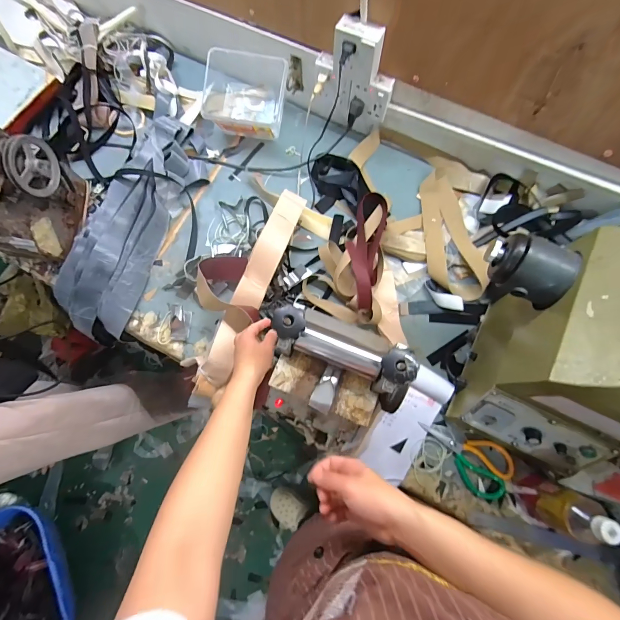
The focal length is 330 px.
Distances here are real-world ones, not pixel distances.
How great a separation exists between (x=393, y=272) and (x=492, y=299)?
21.1 centimetres

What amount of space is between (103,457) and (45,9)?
1.395 m

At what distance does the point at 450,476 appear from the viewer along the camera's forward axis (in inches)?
25.09

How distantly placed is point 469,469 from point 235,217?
0.722 meters

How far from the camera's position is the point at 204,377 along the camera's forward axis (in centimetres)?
65.3

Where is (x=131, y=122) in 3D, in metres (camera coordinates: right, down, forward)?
(-0.439, -0.461, 0.818)

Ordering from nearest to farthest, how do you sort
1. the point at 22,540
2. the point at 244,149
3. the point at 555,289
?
the point at 555,289
the point at 244,149
the point at 22,540

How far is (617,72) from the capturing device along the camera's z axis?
0.470 metres

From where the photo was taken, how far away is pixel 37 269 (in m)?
0.763

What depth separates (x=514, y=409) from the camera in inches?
21.35

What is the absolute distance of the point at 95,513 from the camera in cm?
120.3

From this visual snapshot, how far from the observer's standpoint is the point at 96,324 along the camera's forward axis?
0.757 metres

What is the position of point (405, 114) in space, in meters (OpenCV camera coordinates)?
(0.205, -0.418, 0.716)

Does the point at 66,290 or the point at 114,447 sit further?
the point at 114,447

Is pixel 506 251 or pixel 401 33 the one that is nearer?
pixel 506 251

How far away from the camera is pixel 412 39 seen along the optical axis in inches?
22.35

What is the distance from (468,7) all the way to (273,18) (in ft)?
1.215

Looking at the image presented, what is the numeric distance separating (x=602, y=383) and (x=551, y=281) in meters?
0.152

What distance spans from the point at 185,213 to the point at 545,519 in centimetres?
90.7

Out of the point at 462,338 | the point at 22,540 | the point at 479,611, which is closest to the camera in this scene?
the point at 479,611

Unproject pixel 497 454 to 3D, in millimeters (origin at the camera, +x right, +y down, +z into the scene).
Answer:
(361, 279, 643)

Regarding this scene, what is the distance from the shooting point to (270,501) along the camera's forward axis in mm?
1206

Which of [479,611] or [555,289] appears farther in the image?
[555,289]
